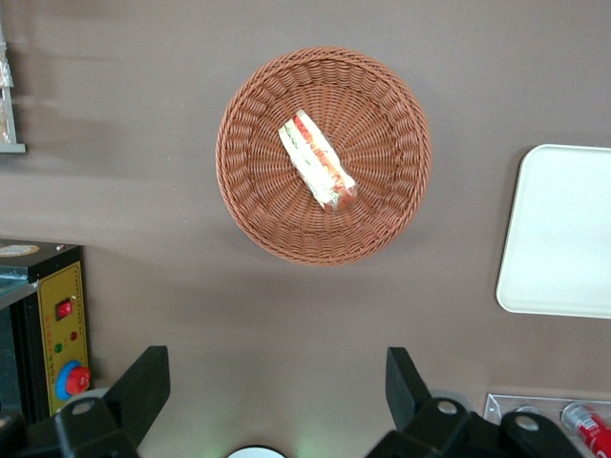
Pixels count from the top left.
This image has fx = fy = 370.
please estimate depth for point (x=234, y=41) That's 21 in.
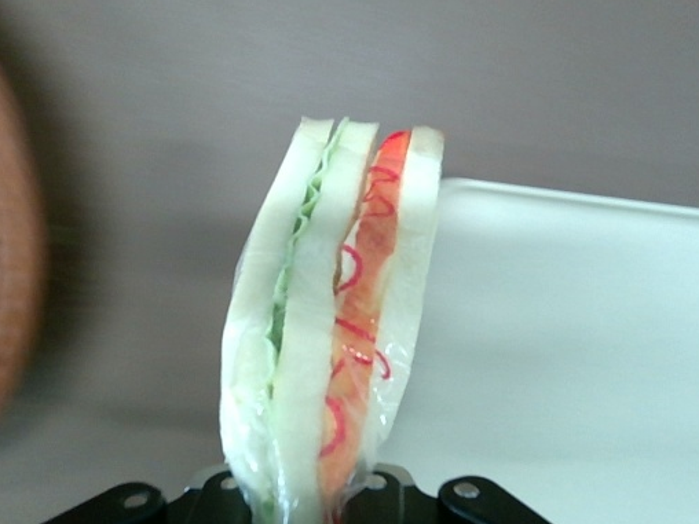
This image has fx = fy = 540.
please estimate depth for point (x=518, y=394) That's 11 in.
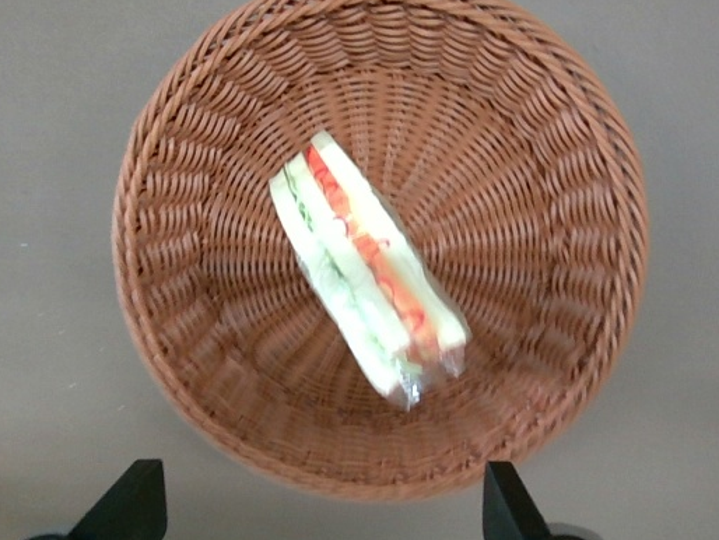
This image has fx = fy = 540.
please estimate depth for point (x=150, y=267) That's 12 in.
